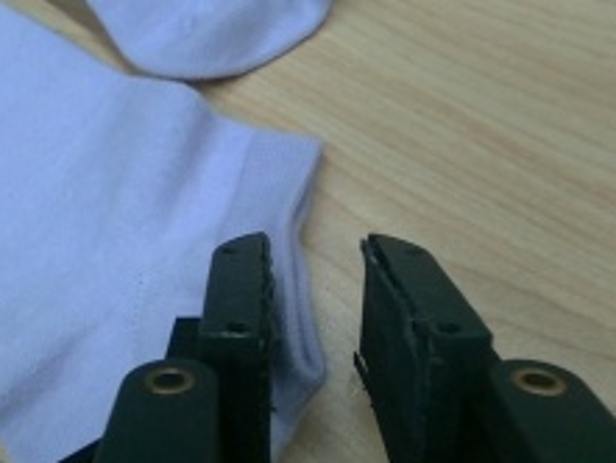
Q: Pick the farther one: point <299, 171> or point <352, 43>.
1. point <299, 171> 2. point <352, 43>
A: 2
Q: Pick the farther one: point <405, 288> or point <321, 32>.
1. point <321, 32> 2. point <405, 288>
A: 1
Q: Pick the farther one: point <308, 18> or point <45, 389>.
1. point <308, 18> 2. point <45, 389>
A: 1
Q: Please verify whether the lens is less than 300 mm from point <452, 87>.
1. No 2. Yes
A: 2
